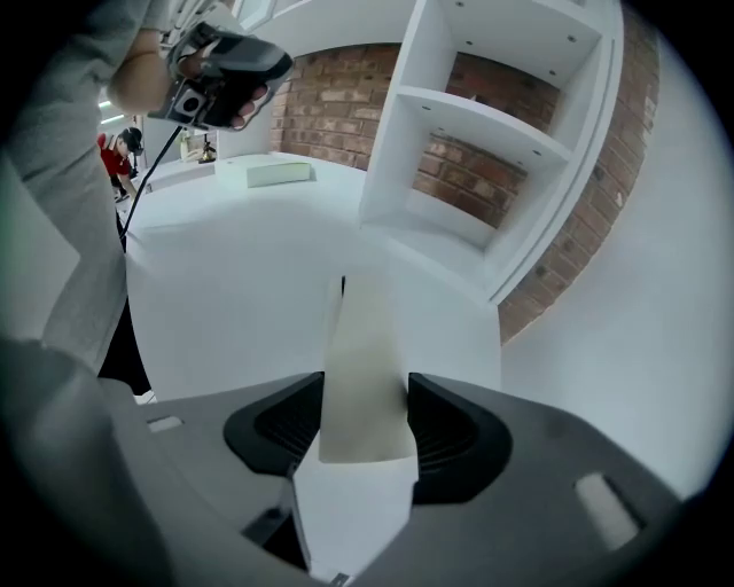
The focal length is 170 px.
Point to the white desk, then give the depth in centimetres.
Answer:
(231, 298), 15.7 cm
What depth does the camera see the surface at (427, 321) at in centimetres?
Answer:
about 19.8 cm
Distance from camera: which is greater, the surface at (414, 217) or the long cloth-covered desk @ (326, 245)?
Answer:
not found
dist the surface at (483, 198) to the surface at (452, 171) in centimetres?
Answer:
about 12.3 cm
